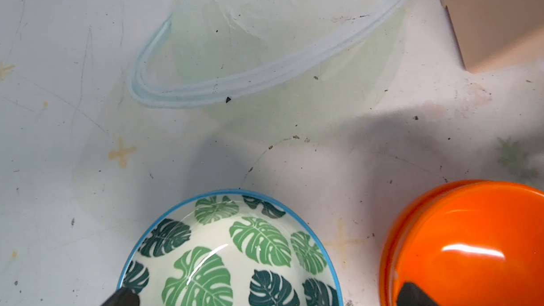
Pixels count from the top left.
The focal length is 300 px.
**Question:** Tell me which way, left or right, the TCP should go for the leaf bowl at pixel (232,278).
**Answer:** Left

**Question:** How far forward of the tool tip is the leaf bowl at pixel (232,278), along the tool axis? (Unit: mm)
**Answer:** 70 mm

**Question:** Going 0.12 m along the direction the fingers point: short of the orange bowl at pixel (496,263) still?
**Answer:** No

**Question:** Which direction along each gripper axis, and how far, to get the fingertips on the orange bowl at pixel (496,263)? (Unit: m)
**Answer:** Right: 0.139 m, down: 0.069 m and forward: 0.062 m

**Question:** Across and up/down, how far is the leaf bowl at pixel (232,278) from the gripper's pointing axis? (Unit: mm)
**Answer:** Left: 23 mm and down: 92 mm

